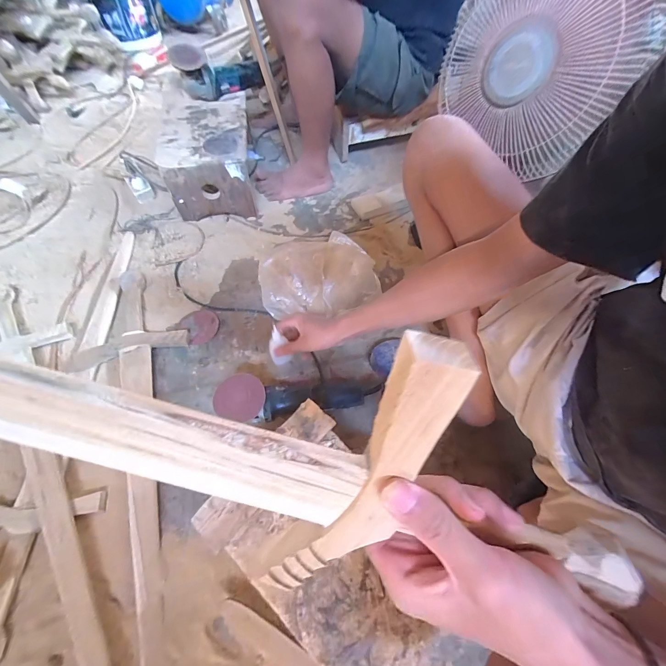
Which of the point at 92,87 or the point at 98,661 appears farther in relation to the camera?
the point at 92,87

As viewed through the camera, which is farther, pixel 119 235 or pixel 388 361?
pixel 119 235

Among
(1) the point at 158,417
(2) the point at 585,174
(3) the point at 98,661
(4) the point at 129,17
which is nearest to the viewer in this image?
(1) the point at 158,417

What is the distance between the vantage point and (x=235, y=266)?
86.5 centimetres

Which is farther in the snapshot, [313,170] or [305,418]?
[313,170]

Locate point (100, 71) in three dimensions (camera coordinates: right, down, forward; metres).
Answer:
(-1.043, -1.175, 1.403)

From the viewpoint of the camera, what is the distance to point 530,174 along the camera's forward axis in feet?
2.078

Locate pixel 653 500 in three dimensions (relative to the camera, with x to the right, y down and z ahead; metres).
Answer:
(0.294, 0.153, 0.287)

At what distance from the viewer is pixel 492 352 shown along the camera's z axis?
51.2 cm

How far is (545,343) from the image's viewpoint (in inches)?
16.60

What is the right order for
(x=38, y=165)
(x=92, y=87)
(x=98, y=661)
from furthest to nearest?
(x=92, y=87) > (x=38, y=165) > (x=98, y=661)

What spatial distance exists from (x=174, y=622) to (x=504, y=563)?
0.602 metres

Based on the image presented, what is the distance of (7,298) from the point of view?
2.559 ft

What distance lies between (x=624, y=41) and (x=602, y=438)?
568 millimetres

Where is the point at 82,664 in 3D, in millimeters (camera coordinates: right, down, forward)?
(-365, 484, 456)

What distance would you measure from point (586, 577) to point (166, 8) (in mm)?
2718

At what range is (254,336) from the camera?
78.0 cm

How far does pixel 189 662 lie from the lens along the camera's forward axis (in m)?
0.481

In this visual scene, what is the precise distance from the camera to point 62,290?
82.7 cm

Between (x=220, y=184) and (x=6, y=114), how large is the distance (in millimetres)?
969

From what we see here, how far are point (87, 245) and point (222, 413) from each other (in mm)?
710

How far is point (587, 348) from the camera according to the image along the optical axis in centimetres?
37.9

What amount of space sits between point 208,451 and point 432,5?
1.082 meters
